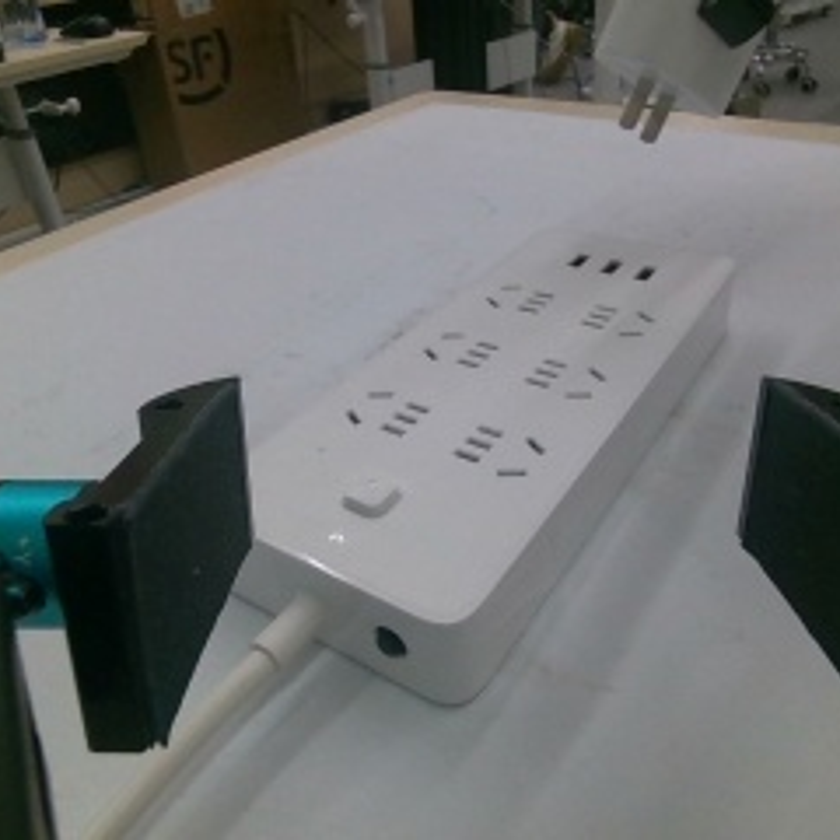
Find the true width of the power strip. Answer: About 9.0 centimetres
Looking at this photo, what's the depth of the power strip? Answer: About 20.2 centimetres
